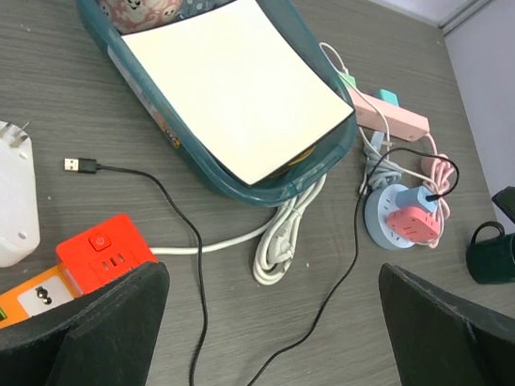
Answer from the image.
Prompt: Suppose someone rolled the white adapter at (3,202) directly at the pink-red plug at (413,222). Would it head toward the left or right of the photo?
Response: Right.

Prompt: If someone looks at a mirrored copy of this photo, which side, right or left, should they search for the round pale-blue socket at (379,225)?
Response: Left.

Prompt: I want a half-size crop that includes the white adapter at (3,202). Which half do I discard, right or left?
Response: Right.

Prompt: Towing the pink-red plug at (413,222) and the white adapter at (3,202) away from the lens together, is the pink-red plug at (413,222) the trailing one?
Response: No.

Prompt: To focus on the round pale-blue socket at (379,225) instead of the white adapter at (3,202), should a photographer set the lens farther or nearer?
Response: Farther.

